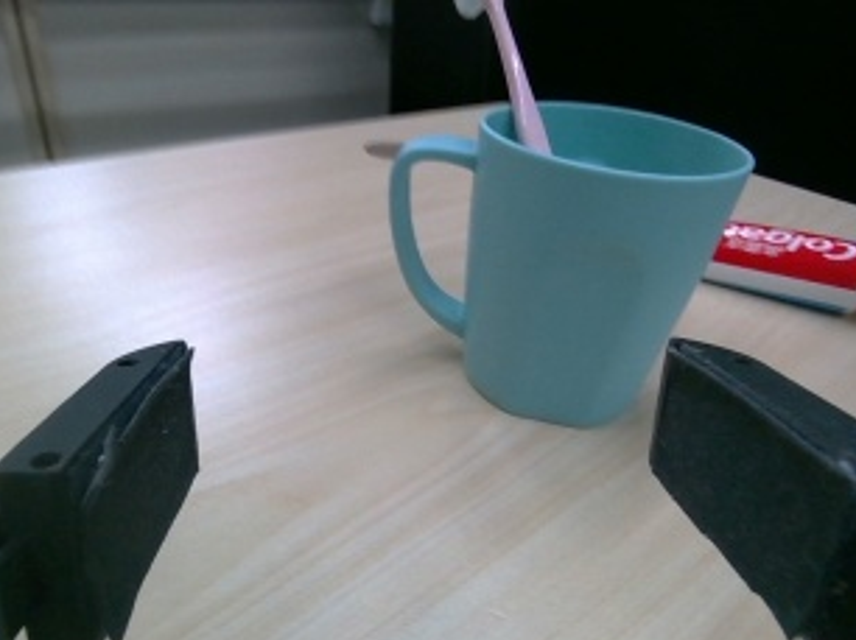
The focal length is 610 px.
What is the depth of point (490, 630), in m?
0.160
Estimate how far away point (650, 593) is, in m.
0.172
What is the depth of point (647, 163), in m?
0.234
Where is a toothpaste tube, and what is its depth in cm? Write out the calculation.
Location: (821, 272)
Opposite edges: (811, 307), (826, 236)
Size in pixels = √((826 - 811)² + (307 - 236)²) = 73 px
Real size ≈ 3.7 cm
Depth = focal length × real size / size in pixels = 610 × 3.7 / 73 = 30.9 cm
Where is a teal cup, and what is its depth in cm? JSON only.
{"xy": [600, 216], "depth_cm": 17.5}
